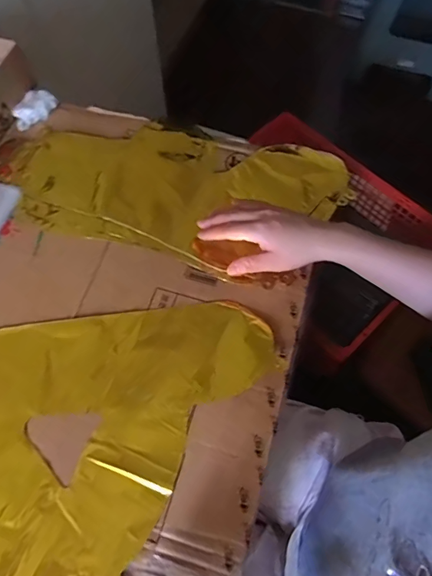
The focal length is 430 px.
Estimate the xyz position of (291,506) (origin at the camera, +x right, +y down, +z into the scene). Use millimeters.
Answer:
(100, 291, 575)

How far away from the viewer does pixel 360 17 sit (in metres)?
2.085

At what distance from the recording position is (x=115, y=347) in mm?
477

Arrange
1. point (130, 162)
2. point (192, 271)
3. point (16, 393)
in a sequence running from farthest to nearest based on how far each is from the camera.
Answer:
point (130, 162), point (192, 271), point (16, 393)

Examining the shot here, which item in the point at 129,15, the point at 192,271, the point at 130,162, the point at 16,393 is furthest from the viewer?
the point at 129,15

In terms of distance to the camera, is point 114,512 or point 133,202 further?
point 133,202

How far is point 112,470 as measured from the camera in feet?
1.390

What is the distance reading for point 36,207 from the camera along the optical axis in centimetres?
55.7

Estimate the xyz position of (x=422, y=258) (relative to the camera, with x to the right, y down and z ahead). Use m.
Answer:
(0.219, -0.031, 0.462)

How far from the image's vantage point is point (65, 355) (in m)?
0.470

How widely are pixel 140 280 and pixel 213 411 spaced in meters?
0.172

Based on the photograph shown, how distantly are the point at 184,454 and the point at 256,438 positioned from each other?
75mm

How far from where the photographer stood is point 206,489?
425mm

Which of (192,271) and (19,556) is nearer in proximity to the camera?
(19,556)

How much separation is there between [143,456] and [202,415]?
0.070 meters

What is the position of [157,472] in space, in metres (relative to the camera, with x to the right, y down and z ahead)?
(-0.058, 0.181, 0.425)

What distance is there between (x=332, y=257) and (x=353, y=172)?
21.63 inches

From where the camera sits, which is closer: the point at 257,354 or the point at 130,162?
the point at 257,354

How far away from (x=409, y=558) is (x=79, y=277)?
16.32 inches

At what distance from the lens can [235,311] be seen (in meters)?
0.499

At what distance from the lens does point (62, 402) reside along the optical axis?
0.450 meters

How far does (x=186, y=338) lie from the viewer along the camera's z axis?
48.3cm
